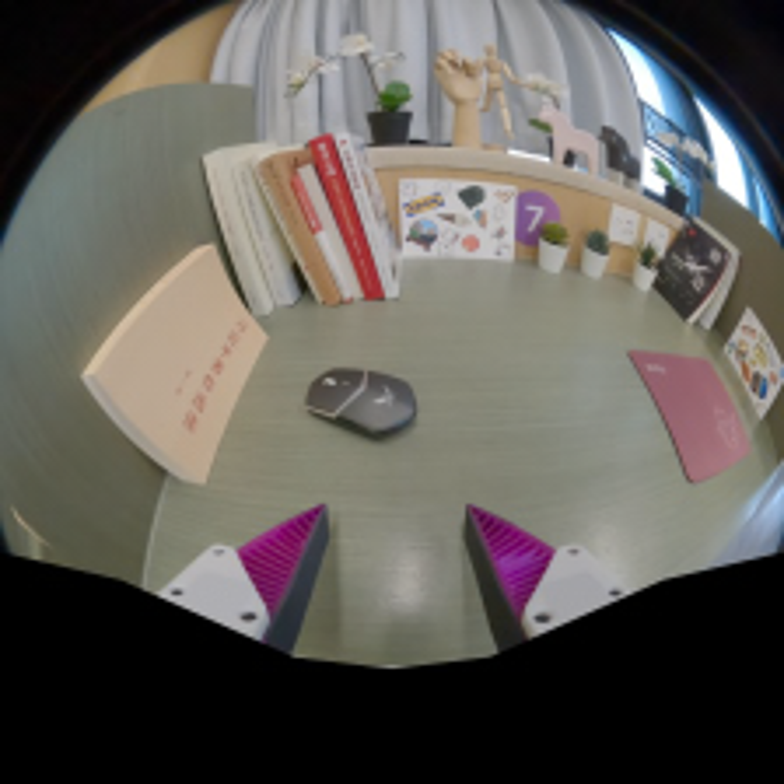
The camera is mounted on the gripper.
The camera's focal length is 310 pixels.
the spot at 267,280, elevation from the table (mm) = 51
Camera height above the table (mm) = 224
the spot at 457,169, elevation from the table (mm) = 169
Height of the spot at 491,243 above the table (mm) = 32
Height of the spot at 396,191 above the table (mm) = 127
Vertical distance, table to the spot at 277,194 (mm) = 176
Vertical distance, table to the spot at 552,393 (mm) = 0
